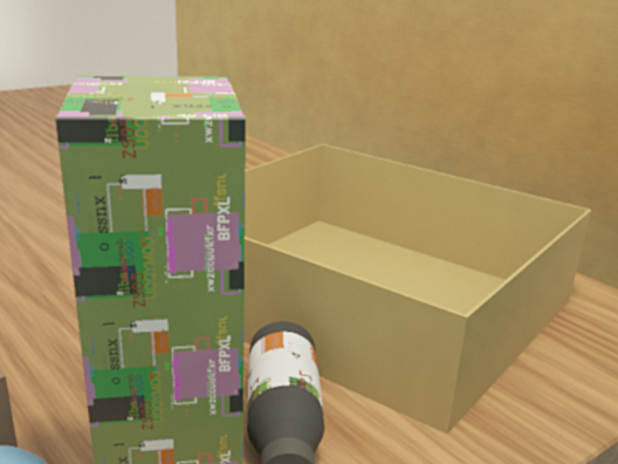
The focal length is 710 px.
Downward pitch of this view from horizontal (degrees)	23
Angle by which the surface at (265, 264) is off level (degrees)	90
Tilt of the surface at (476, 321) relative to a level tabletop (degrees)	90
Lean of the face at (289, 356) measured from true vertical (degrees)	83
